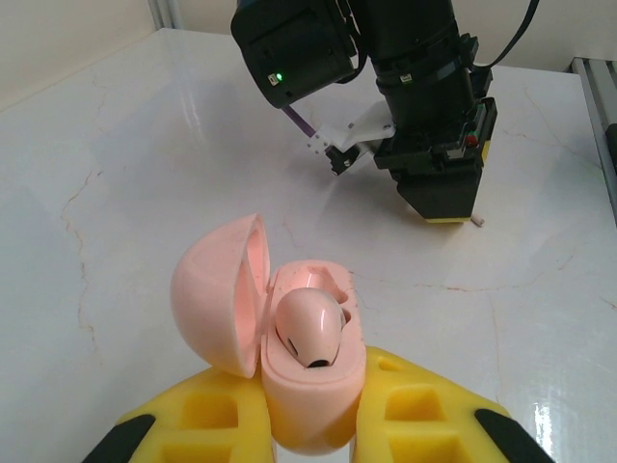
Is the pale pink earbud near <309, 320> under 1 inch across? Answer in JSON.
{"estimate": true}
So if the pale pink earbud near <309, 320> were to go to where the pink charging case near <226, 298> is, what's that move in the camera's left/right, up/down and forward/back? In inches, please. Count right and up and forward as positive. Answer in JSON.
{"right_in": -0.6, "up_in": 0.2, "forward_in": -0.2}
